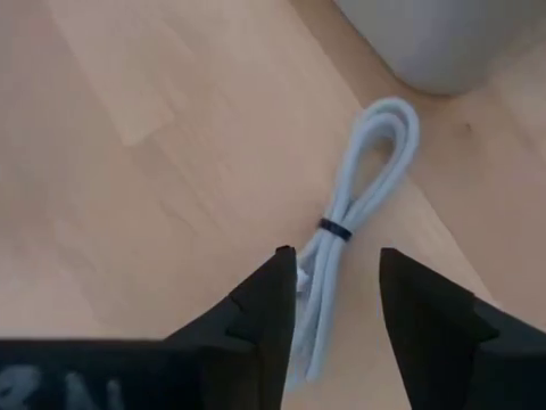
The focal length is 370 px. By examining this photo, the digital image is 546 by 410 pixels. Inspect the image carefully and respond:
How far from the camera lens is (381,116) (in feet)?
0.447

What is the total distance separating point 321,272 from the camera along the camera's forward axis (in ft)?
0.448

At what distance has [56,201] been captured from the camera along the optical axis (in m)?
0.164

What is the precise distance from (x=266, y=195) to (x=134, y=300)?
0.069 meters

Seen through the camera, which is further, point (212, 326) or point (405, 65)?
point (405, 65)

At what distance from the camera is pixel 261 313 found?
0.219 ft

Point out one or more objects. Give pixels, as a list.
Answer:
- folded white cable (346, 232)

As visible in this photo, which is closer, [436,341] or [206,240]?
[436,341]

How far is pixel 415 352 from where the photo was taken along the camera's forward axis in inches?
3.06

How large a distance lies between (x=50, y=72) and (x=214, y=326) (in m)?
0.160

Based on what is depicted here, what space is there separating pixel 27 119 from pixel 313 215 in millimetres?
132

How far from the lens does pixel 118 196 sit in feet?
0.525

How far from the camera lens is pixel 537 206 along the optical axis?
137 millimetres

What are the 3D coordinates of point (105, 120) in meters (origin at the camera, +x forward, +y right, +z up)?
(0.165, -0.072, 0.037)

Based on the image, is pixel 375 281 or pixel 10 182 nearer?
pixel 375 281

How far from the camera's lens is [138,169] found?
0.160 metres

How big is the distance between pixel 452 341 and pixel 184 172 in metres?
0.123

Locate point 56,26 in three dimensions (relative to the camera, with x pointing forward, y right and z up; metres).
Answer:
(0.173, -0.097, 0.080)
